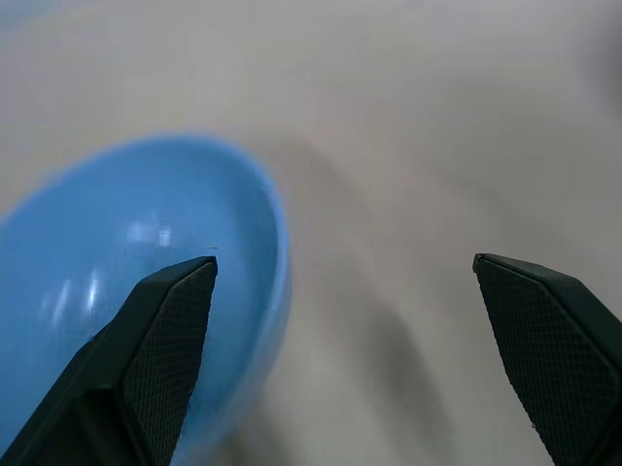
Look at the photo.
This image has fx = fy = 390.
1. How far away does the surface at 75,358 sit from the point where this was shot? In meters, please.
From the lens, the surface at 75,358 is about 0.061 meters away.
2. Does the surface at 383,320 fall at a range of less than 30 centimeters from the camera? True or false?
true
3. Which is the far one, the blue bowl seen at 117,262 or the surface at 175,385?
Seen from the camera, of the blue bowl seen at 117,262 and the surface at 175,385 the further one is the blue bowl seen at 117,262.
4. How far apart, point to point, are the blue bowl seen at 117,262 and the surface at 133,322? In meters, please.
The surface at 133,322 lies at a distance from the blue bowl seen at 117,262 of about 0.138 meters.
